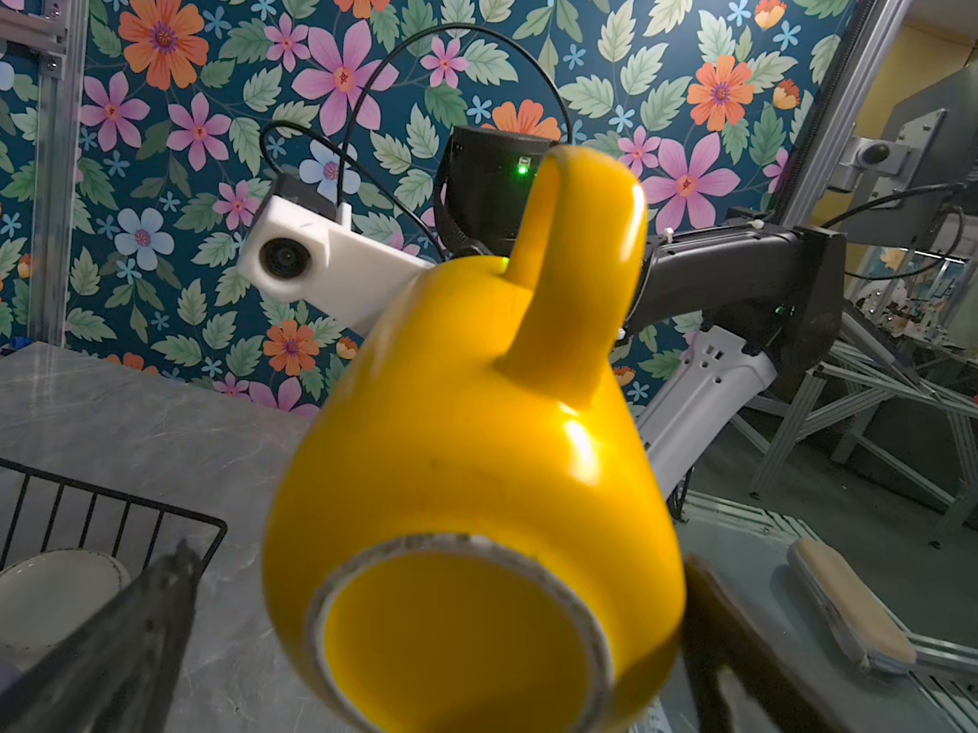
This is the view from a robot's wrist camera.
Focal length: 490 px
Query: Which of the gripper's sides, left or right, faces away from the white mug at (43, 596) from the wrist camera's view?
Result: right
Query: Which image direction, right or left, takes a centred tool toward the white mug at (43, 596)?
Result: left
